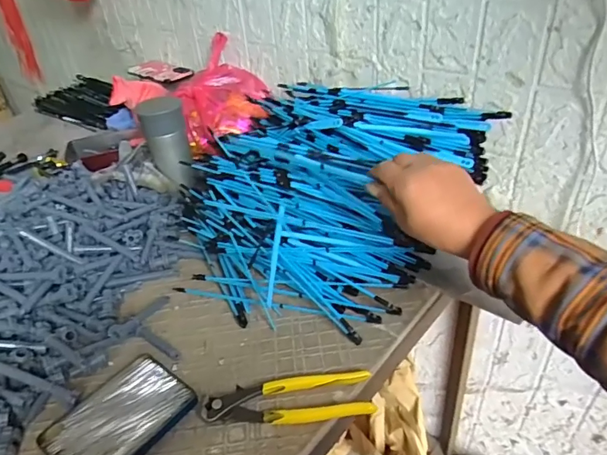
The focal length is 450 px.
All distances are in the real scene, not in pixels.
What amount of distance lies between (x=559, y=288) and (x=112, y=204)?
0.61 meters

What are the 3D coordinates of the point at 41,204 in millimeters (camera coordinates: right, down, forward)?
(-388, -34, 664)

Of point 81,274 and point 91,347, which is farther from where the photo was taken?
point 81,274

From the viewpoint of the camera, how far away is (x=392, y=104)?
2.036ft

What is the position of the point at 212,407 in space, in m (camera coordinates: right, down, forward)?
(-0.088, 0.175, 0.435)

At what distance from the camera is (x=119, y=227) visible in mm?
663

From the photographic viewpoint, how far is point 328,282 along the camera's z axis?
1.804 feet

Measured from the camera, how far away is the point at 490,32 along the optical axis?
55.7 cm

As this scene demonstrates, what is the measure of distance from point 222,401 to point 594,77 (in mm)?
532

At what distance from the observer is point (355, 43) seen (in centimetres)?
68.8

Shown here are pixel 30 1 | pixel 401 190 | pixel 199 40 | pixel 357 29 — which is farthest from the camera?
pixel 30 1

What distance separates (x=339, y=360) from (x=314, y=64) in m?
0.50

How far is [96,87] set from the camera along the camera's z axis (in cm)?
125.3

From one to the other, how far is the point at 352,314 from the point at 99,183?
45.1cm

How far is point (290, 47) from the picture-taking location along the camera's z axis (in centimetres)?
77.7

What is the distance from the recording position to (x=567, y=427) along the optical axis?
76.8cm

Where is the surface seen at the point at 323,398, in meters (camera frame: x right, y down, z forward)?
(0.020, 0.171, 0.448)

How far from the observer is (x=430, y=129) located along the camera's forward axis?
23.27 inches

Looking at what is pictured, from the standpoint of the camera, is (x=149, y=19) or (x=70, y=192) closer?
(x=70, y=192)

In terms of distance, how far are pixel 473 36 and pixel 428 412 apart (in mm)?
792

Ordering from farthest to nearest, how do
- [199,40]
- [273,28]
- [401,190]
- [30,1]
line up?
1. [30,1]
2. [199,40]
3. [273,28]
4. [401,190]

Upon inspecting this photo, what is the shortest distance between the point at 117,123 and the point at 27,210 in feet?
1.46

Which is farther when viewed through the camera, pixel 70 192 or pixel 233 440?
pixel 70 192
